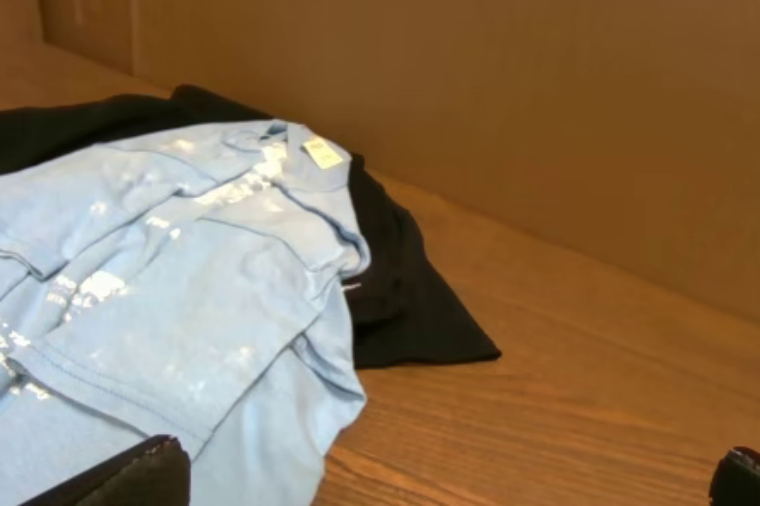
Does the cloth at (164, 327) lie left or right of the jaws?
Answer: left
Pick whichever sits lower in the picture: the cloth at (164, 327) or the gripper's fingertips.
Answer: the gripper's fingertips
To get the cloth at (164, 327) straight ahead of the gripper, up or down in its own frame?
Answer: down
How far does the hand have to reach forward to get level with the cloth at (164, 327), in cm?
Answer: 17.1
